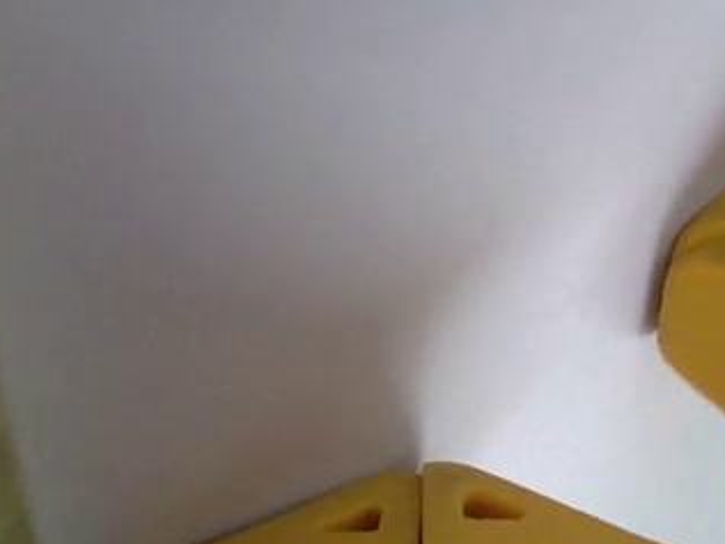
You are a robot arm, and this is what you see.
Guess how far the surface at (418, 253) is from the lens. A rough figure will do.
81 mm
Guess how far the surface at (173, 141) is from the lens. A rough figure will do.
61 mm
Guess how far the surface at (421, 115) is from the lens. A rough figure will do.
74 mm
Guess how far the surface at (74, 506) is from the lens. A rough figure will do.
70 mm
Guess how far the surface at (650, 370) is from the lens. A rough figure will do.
120 mm
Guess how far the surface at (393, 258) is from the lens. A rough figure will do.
80 mm
